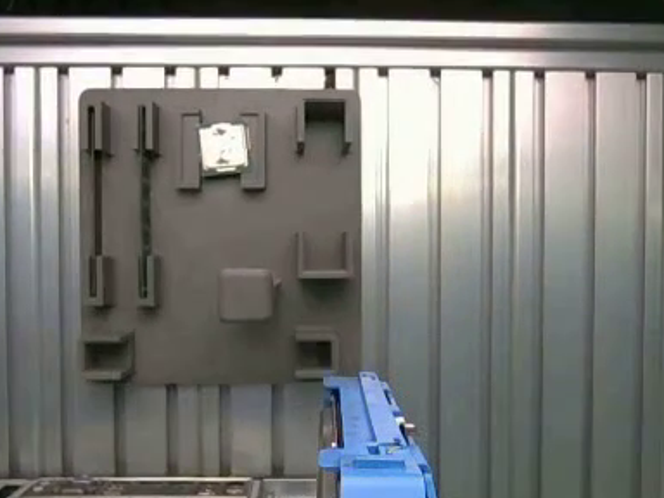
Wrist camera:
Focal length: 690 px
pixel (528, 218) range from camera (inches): 20.6
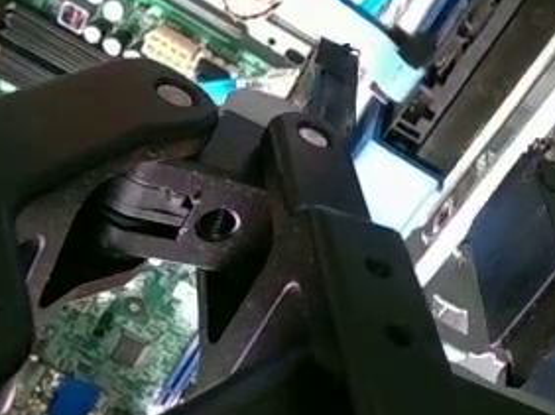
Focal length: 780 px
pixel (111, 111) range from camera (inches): 3.9
